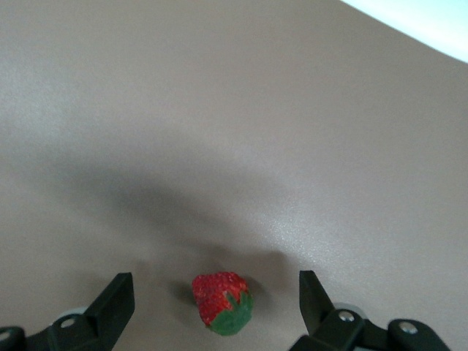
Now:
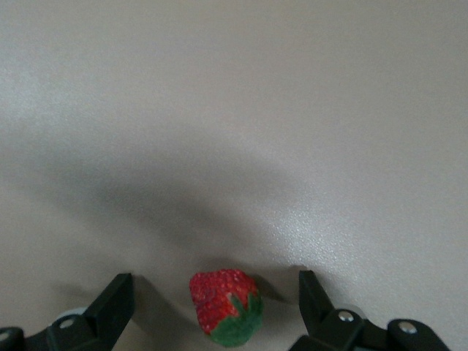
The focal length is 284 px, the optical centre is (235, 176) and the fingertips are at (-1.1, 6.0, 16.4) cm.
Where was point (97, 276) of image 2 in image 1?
[107, 265]
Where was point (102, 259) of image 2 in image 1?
[111, 251]
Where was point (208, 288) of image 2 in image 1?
[208, 287]
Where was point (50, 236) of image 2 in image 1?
[63, 230]
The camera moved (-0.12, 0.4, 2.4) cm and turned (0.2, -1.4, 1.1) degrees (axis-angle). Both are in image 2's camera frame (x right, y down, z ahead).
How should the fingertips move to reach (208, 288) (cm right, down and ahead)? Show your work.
In image 1: (208, 287)
Lens distortion: too large to triangulate
Depth ≈ 12.7 cm
Right of the camera = (x - centre x) * depth / focal length = (208 - 235) * 12.7 / 284 = -1.2 cm
Down from the camera = (y - centre y) * depth / focal length = (288 - 176) * 12.7 / 284 = 5.0 cm
From the fingertips = (right, down, depth) - fingertips = (-1.2, 5.0, 12.7) - (-1.1, 6.0, 16.4) = (-0.1, -1.0, -3.7) cm
If I closed now, would that point be between the fingertips? maybe
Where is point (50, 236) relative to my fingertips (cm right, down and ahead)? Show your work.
In image 1: (63, 230)
Lens distortion: small
Without the rotation = (63, 230) rotated by (-0.2, 1.4, -1.1) degrees = (73, 233)
Disparity in x = 73 - 50 = 23 px
Pixels from centre = 73 - 235 = -162 px
Depth = (focal length * move right - pixels from centre * move ahead) / disparity = (284 * (-0.12) - (-162) * 2.4) / 23 = (-34.08 - (-388.8)) / 23 = 354.72 / 23 = 15.4 cm
Right of the camera ≈ -10.2 cm
Down from the camera ≈ 3.3 cm
From the fingertips = (right, down, depth) - fingertips = (-10.2, 3.3, 15.4) - (-1.1, 6.0, 16.4) = (-9.1, -2.7, -1.0) cm
If I closed now, would that point be between the fingertips? no
